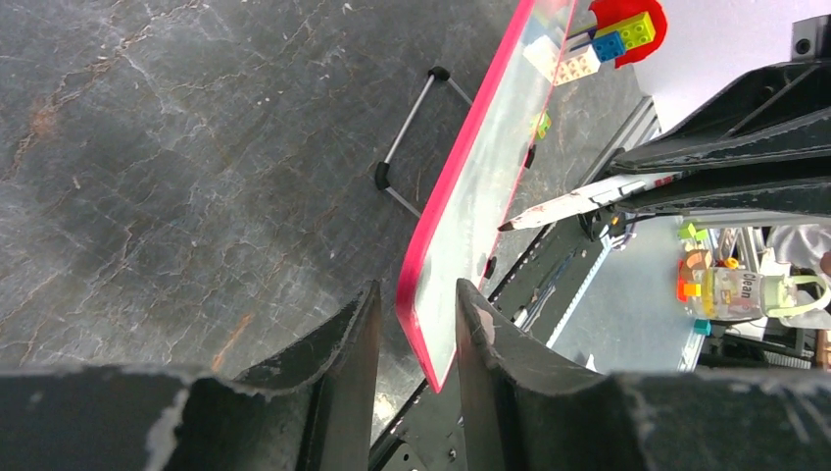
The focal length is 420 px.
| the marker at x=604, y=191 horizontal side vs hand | right |
